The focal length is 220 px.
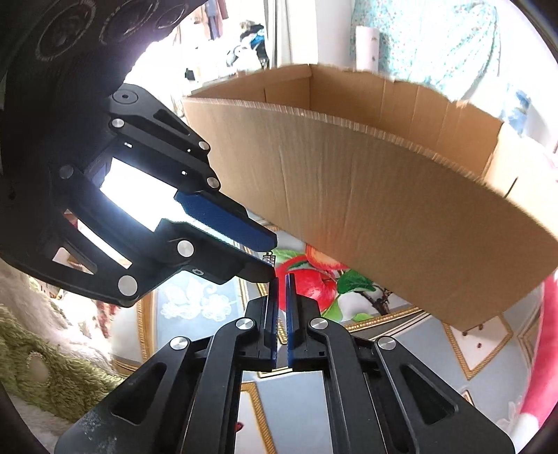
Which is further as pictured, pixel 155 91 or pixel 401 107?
pixel 155 91

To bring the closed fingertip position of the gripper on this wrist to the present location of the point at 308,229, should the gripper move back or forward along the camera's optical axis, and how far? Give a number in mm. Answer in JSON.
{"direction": "forward", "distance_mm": 46}

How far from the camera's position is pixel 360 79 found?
0.236 metres

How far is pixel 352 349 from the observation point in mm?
61

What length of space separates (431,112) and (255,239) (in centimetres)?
27.4

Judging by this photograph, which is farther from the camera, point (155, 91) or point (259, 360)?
point (155, 91)

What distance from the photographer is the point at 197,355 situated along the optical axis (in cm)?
6.2

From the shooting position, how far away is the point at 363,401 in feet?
0.130

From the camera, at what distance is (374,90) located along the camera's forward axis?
9.24 inches

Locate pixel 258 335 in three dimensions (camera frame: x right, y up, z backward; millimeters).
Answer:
(-10, -40, -74)

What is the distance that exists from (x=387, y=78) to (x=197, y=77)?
1.667 metres

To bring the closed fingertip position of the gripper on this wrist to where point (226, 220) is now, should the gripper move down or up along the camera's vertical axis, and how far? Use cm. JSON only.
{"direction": "up", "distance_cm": 4.1}

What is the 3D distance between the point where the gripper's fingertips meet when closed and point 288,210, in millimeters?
68

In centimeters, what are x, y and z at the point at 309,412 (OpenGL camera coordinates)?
(1.7, -12.9, -10.9)

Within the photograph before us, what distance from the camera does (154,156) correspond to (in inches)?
2.93

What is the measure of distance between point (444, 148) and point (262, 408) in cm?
34.6

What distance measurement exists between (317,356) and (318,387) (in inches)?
3.52

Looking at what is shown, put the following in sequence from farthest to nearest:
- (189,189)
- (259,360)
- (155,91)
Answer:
(155,91) → (189,189) → (259,360)

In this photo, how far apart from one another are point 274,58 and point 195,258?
196.5 centimetres

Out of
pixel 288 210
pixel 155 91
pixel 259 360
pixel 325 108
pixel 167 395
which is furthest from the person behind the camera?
pixel 155 91

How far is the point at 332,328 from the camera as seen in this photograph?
74 millimetres

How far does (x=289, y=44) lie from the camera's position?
4.344ft

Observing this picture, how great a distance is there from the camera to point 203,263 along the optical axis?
7.2cm

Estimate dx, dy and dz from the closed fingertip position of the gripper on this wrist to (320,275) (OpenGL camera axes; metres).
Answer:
(0.029, -0.003, -0.050)

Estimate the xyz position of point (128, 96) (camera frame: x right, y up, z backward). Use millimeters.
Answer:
(-72, 60, -64)

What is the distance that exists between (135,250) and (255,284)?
0.451 ft
